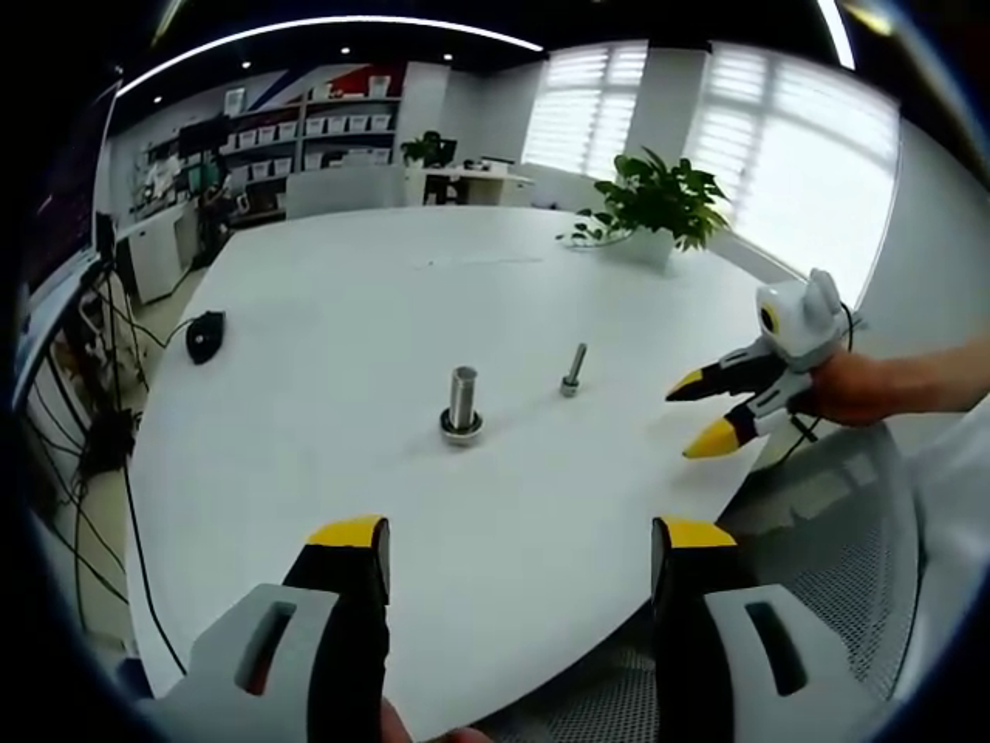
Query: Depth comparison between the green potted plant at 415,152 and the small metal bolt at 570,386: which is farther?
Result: green potted plant
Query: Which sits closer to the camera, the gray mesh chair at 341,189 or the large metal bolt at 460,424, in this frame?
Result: large metal bolt
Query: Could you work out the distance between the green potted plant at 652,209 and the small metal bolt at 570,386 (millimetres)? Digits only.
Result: 750
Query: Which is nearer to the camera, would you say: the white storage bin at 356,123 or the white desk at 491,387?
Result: white desk
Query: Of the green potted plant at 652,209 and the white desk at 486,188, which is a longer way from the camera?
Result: white desk
